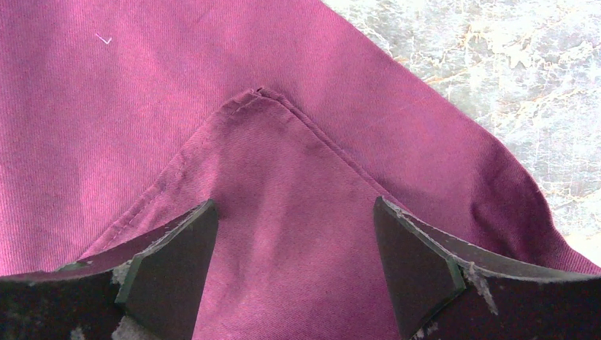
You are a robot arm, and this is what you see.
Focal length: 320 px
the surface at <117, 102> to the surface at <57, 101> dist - 0.9 inches
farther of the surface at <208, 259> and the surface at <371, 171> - the surface at <371, 171>
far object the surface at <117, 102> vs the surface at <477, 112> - the surface at <477, 112>
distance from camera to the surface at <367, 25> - 5.8 inches
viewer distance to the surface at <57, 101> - 5.0 inches
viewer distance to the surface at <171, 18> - 5.1 inches
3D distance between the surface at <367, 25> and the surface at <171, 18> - 3.4 inches
